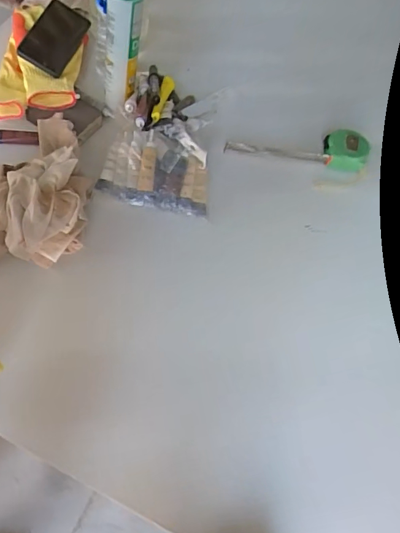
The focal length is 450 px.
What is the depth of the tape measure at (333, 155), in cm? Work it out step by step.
Endpoints: (226, 142), (364, 167)
Actual size ≈ 22.2 cm
Size in the image = √((364 − 226)² + (167 − 142)²) = 140 px
Depth = focal length × actual size / size in the image = 450 × 22.2 / 140 = 71.4 cm
